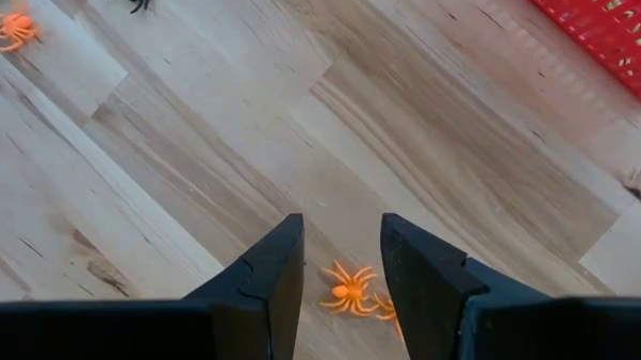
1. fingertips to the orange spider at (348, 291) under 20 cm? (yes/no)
yes
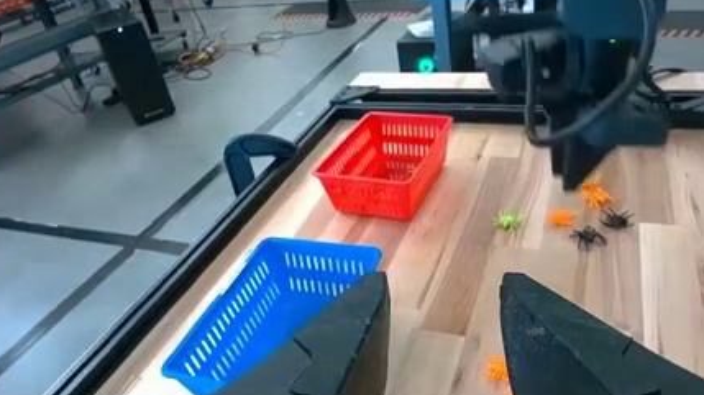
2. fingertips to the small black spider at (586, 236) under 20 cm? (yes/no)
no
